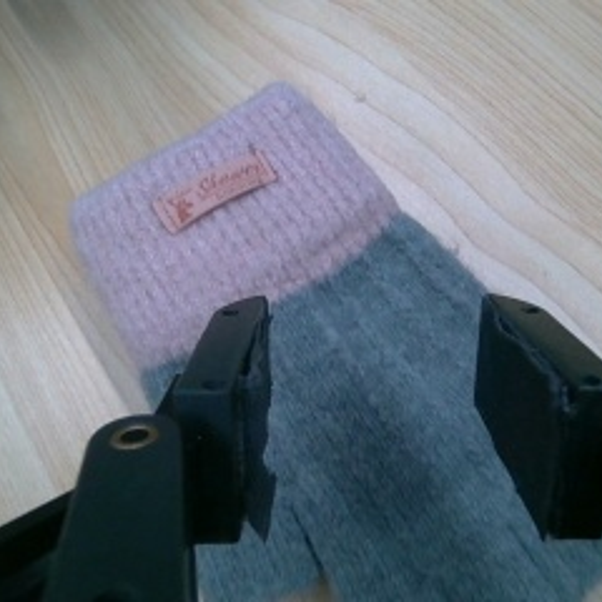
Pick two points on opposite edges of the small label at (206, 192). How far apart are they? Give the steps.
True span ≈ 3.2 cm
Edges: (161, 217), (267, 161)
Span in the image = sqrt((267 - 161)^2 + (217 - 161)^2) = 120 px
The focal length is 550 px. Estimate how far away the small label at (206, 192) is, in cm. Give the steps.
Depth = focal length * true span / span in the image = 550 * 3.2 / 120 = 14.7 cm
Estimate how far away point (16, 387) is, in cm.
16.3
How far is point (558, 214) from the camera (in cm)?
18.1
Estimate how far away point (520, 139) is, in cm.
19.3
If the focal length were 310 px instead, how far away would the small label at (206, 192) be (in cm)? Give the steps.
Depth = focal length * true span / span in the image = 310 * 3.2 / 120 = 8.3 cm
